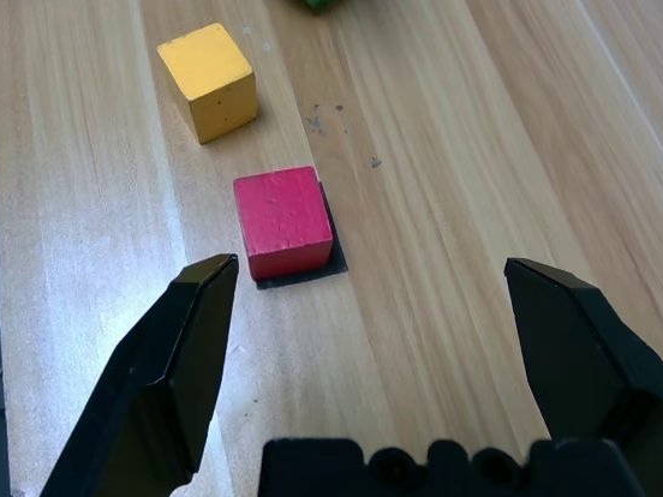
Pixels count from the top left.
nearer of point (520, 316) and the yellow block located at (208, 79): Point (520, 316).
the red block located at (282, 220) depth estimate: 9 inches.
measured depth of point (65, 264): 9 inches.
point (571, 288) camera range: 4 inches.
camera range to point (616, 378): 3 inches.
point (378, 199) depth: 11 inches.
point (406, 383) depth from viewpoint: 9 inches.
